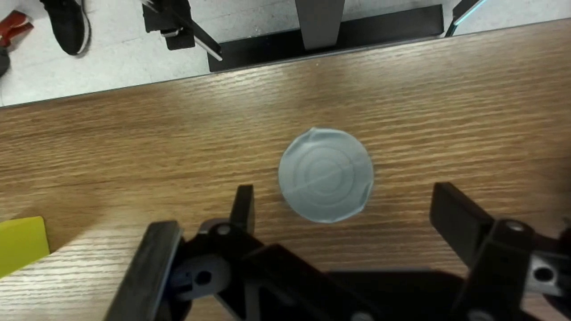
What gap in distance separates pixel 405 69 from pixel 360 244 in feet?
0.371

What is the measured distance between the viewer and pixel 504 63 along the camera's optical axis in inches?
7.47

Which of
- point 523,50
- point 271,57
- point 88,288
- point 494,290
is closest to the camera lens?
point 494,290

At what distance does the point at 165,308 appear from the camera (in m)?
0.082

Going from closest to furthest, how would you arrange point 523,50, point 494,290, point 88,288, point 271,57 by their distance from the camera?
point 494,290, point 523,50, point 88,288, point 271,57

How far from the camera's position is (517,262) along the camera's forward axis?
92 millimetres

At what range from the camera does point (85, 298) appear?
0.237 m

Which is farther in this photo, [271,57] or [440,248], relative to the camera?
[271,57]

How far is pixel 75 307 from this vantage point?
238 mm

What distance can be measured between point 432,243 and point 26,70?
117.4 centimetres

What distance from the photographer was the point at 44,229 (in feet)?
0.782

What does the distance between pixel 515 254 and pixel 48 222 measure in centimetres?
27.9

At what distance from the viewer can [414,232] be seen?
0.204 meters

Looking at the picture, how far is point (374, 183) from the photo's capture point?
0.205 meters

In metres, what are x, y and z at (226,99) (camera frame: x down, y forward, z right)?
(-0.041, 0.216, -0.040)

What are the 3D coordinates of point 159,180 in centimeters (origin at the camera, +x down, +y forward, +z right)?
(1.3, 22.4, -8.7)

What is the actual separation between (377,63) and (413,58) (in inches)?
0.84

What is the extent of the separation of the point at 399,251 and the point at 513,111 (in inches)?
4.18

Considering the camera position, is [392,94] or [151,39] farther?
[151,39]

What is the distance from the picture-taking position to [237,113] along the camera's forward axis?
0.704 feet

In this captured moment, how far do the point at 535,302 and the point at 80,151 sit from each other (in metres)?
0.312

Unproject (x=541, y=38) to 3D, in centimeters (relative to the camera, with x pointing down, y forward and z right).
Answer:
(-7.0, 18.6, 14.5)
